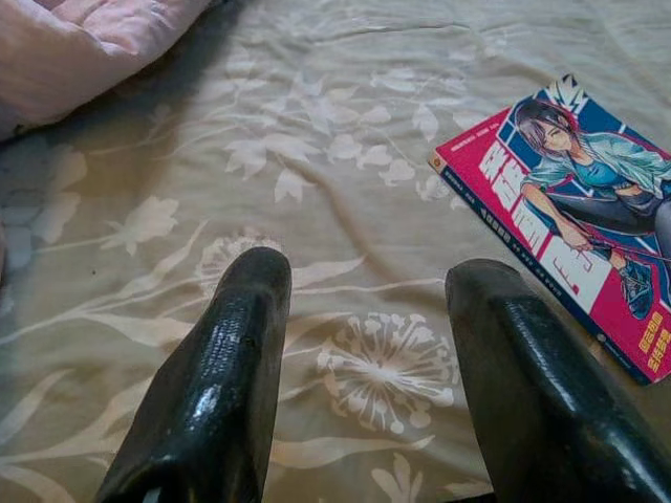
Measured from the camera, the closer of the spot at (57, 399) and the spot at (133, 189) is the spot at (57, 399).
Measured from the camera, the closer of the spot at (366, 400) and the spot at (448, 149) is the spot at (366, 400).
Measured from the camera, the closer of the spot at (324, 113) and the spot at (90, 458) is the spot at (90, 458).
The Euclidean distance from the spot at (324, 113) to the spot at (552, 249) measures 19.7 centimeters.
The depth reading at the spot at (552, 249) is 27.3 centimeters.
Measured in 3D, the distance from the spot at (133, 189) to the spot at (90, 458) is 17.4 centimeters.
